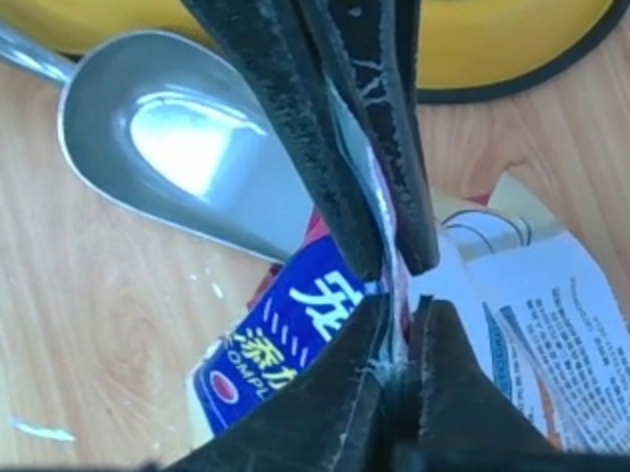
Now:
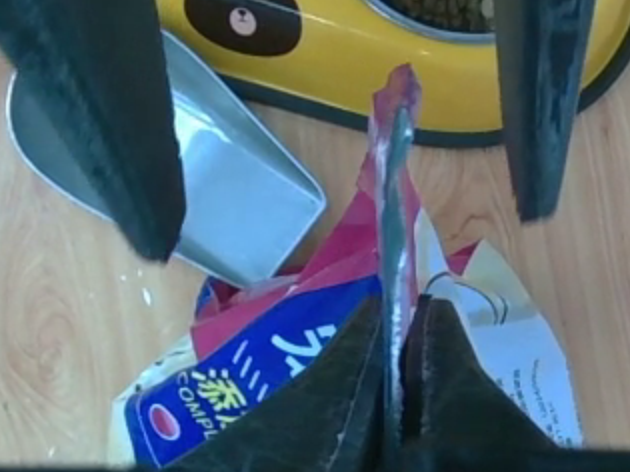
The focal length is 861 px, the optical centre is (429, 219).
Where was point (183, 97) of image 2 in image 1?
[215, 98]
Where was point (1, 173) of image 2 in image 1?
[69, 199]
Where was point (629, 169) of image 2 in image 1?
out of view
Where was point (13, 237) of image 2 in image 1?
[89, 256]
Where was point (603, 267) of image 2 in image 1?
out of view
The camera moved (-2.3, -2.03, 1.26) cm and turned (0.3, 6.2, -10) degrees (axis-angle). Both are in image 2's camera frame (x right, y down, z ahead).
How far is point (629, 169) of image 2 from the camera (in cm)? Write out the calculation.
Match in image 1: out of view, so can't triangulate
Estimated depth ≈ 43.1 cm
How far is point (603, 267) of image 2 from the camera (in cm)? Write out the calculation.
Match in image 1: out of view, so can't triangulate
Estimated depth ≈ 42.4 cm
